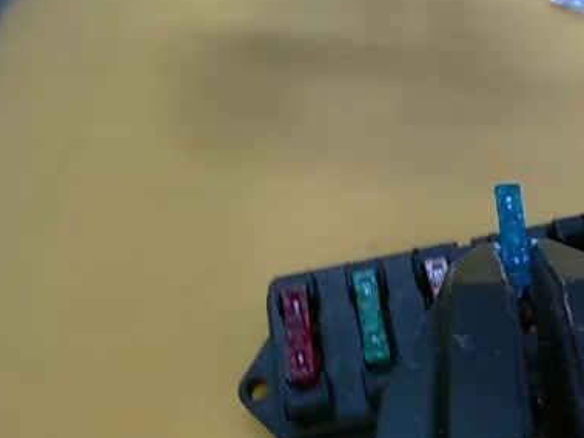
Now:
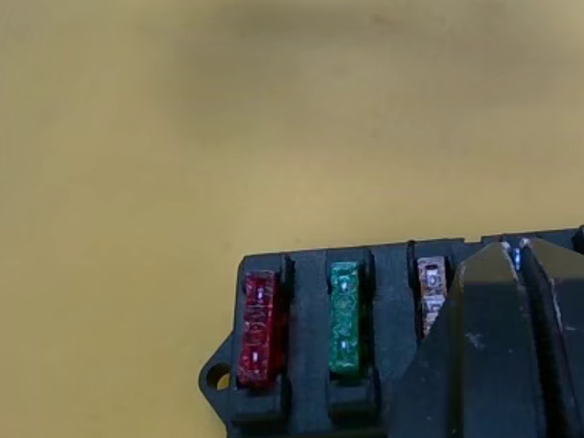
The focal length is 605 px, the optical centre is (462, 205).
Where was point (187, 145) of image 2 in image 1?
[202, 165]
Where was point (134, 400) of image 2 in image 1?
[163, 386]
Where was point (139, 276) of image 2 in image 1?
[164, 280]
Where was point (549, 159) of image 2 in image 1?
[524, 173]
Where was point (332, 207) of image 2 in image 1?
[334, 217]
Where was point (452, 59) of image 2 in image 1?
[437, 87]
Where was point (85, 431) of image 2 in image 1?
[120, 414]
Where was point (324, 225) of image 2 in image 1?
[327, 233]
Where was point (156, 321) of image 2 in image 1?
[180, 318]
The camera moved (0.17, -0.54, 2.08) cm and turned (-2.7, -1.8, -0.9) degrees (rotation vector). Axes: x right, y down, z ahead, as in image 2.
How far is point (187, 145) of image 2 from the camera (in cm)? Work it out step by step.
Match in image 1: (202, 165)
Lens distortion: small
Corrected for the turn = (202, 165) rotated by (2.7, 1.8, 0.9) degrees = (224, 133)
Parallax in x = 224 - 187 = 37 px
Pixels from centre = 224 - 462 = -238 px
Depth = (focal length × move right - pixels from centre × move ahead) / parallax = (605 × 0.17 - (-238) × 2.08) / 37 = (102.85 - (-495.04)) / 37 = 597.89 / 37 = 16.2 cm
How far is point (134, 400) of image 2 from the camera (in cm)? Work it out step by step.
Match in image 1: (163, 386)
Lens distortion: small
Corrected for the turn = (163, 386) rotated by (2.7, 1.8, 0.9) degrees = (187, 349)
Parallax in x = 187 - 134 = 53 px
Pixels from centre = 187 - 462 = -275 px
Depth = (focal length × move right - pixels from centre × move ahead) / parallax = (605 × 0.17 - (-275) × 2.08) / 53 = (102.85 - (-572)) / 53 = 674.85 / 53 = 12.7 cm
